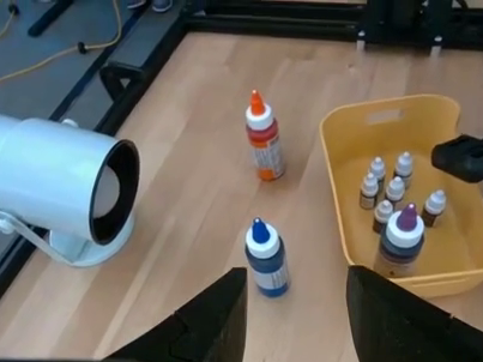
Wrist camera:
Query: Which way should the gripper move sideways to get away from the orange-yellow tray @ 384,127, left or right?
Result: Left.
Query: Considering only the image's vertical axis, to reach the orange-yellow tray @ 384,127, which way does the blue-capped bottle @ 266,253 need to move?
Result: Up.
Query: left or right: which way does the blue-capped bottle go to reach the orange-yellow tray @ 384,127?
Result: Right.
